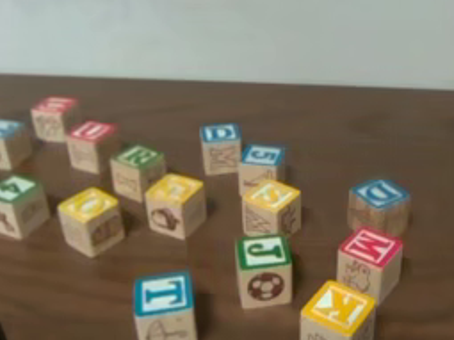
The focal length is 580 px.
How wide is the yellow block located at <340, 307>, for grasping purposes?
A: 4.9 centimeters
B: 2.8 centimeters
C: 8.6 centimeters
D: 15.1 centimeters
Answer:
B
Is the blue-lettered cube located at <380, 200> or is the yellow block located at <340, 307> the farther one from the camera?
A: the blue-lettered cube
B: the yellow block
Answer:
A
